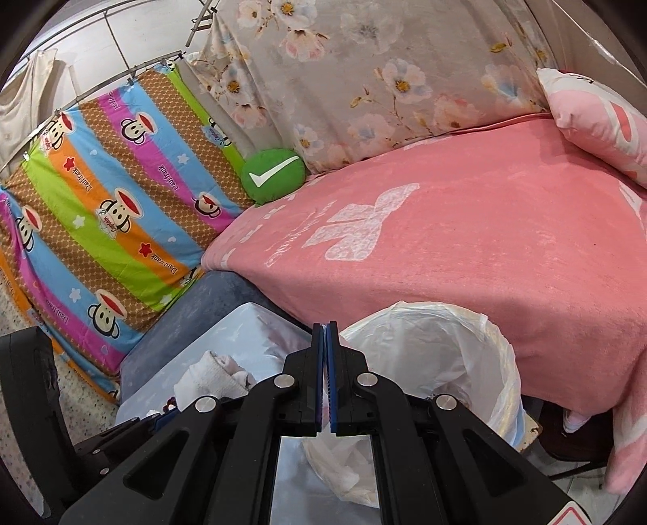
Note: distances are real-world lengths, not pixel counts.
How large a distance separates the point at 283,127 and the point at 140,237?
2.814ft

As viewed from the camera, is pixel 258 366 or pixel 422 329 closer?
pixel 422 329

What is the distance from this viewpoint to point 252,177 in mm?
1227

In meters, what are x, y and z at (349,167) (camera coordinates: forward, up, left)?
(0.987, 0.440, -0.102)

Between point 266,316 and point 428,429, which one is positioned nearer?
point 428,429

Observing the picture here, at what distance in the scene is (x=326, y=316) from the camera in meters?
0.55

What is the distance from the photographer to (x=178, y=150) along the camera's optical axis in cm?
98.1

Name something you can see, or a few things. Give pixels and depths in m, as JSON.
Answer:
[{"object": "lined trash bin", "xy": [502, 363], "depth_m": 0.188}]

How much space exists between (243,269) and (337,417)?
0.75 meters

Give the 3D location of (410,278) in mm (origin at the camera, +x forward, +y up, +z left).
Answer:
(327, -8, -115)

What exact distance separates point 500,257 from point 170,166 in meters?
1.29

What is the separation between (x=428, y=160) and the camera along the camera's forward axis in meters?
0.60

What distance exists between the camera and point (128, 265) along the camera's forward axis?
86.0 centimetres

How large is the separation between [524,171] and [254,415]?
530mm

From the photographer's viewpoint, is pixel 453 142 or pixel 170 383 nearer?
pixel 170 383

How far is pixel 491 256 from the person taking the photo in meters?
0.27

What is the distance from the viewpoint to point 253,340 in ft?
1.55

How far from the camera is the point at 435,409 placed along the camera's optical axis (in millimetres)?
64
